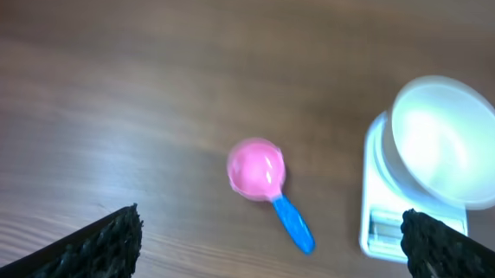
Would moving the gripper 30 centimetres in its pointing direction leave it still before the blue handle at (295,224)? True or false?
False.
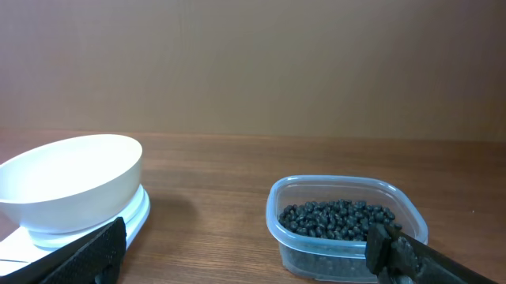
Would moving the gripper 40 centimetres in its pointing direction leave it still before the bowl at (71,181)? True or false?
False.
